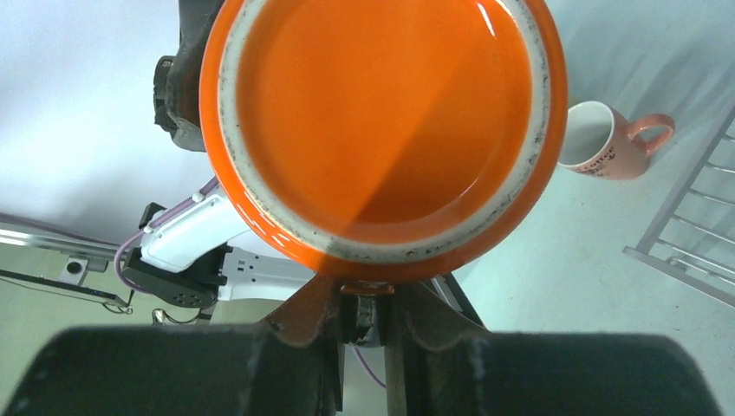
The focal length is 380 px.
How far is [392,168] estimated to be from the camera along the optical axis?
86 mm

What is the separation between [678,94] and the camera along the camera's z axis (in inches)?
14.82

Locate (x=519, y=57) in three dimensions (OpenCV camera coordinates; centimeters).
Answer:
(3.3, -3.3, 8.1)

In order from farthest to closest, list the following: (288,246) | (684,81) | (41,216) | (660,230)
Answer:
(41,216), (684,81), (660,230), (288,246)

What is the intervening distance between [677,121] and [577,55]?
0.177 m

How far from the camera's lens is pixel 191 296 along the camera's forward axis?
467 millimetres

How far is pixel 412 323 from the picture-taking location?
7.4cm

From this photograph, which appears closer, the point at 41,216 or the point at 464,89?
the point at 464,89

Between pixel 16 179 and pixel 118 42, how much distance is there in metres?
0.329

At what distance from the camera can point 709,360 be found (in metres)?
0.305

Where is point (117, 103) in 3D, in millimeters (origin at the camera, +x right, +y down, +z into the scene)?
(-439, -181, 641)

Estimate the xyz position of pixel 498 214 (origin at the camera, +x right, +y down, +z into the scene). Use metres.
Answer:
(0.028, 0.001, 0.082)

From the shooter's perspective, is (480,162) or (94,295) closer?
(480,162)

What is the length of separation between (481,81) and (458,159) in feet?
0.061

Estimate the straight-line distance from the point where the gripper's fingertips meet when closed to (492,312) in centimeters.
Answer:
42.6

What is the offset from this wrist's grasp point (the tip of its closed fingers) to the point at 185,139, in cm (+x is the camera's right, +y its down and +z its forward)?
(-13.3, -6.7, 12.0)

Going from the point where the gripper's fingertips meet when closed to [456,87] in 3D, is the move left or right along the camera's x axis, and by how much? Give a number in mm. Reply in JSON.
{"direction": "right", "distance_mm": 21}

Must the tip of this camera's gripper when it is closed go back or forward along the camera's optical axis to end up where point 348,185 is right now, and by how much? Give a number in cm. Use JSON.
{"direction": "back", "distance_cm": 6.4}

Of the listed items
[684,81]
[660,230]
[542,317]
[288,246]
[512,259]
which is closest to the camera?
[288,246]

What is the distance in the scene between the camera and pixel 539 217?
1.604ft

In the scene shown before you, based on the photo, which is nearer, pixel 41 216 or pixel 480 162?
pixel 480 162

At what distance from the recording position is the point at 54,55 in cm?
58.3

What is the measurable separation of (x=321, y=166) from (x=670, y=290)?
1.290 feet

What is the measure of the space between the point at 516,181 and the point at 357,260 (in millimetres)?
39

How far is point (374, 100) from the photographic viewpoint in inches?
3.39

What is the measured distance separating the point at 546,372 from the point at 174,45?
0.733 meters

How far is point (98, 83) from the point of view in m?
0.617
